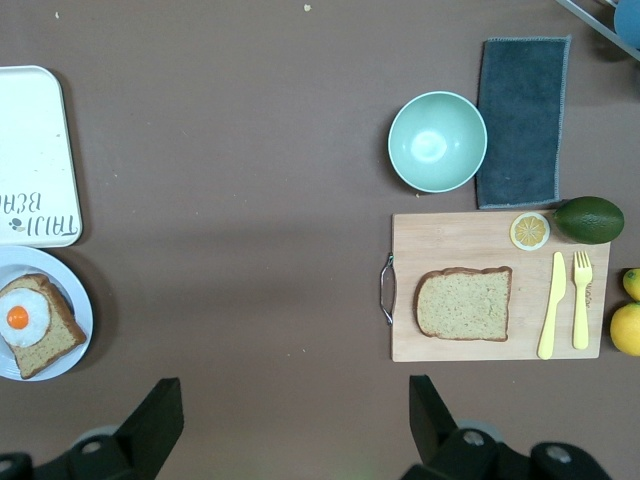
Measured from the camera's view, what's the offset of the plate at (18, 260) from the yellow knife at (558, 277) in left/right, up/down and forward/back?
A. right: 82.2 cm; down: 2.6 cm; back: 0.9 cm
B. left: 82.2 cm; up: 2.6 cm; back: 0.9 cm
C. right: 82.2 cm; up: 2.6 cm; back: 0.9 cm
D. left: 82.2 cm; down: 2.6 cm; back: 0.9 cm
B
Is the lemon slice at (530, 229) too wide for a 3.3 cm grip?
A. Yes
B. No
A
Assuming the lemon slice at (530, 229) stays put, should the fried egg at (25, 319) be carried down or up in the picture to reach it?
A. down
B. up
B
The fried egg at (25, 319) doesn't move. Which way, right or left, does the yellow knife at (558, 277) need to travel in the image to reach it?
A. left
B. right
A
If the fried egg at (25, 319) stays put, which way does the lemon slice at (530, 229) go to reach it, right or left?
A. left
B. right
A
